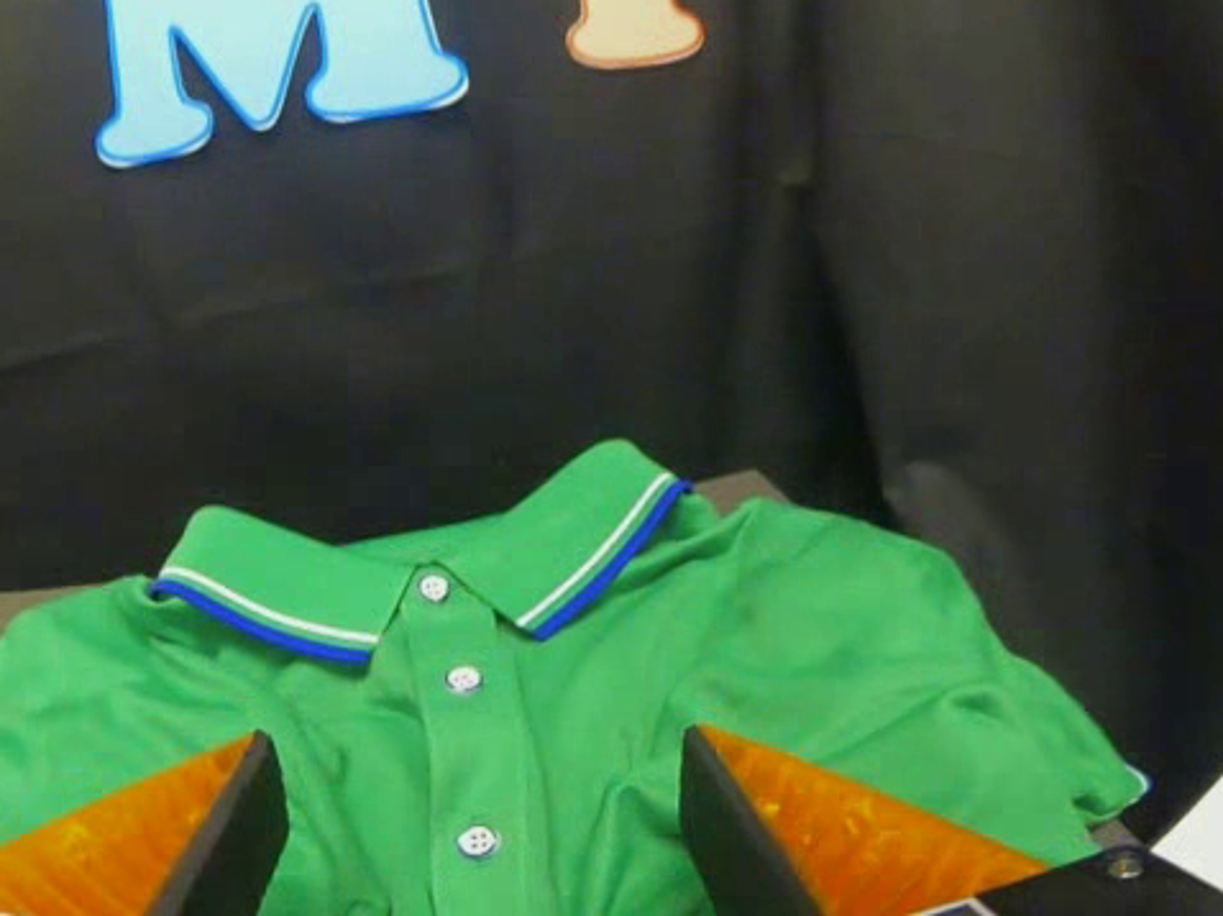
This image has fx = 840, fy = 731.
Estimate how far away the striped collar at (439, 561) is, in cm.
25.2
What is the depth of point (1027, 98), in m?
0.62
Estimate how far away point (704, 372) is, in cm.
90.9
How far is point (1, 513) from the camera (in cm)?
71.6
